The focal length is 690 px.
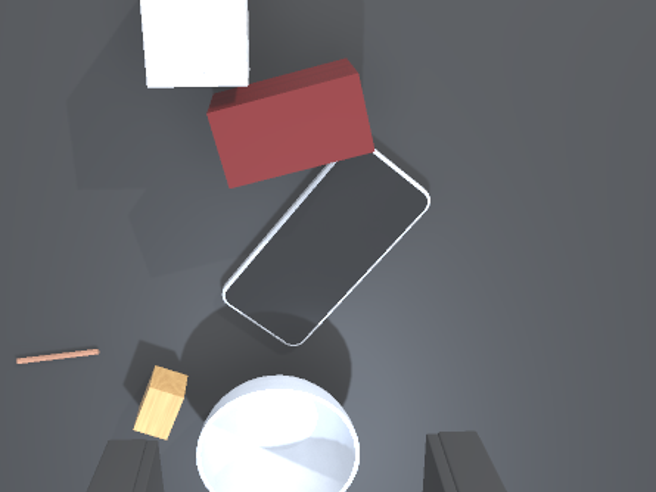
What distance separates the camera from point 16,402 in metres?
0.488

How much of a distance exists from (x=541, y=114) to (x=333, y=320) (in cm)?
19.1

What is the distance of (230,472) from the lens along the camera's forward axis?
496 mm

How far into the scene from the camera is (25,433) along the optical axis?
0.499 meters

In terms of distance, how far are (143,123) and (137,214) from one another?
0.061 metres

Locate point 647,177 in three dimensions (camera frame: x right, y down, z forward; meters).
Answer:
(0.206, -0.045, 0.461)

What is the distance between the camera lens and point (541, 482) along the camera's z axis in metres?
0.557

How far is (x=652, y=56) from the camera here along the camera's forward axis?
43.0 cm

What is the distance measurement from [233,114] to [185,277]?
141 millimetres

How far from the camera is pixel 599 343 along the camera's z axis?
20.07 inches

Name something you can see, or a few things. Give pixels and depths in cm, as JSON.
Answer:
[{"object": "phone", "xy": [325, 245], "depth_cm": 45.1}, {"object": "block", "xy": [291, 123], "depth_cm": 36.8}, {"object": "bowl", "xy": [277, 448], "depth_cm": 51.7}]

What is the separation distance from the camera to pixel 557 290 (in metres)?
0.489

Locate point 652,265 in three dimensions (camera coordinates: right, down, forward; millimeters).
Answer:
(220, 13, 488)

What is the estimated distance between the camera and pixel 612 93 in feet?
1.433
